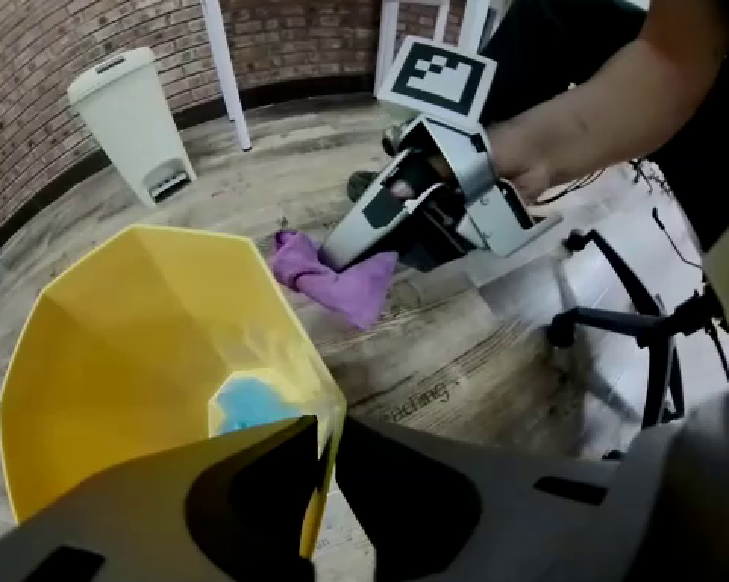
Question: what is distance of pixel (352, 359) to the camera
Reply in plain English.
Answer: Roughly 367 mm from the viewpoint.

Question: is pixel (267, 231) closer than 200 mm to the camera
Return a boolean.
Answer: False

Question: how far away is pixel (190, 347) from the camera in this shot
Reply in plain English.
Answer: Close to 152 mm.

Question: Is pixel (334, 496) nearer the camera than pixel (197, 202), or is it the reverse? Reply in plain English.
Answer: That would be pixel (334, 496).

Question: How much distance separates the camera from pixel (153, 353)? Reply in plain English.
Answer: Its depth is about 126 mm.

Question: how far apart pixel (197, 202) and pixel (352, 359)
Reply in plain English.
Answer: Approximately 579 mm.

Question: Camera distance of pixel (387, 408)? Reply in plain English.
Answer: About 337 mm.

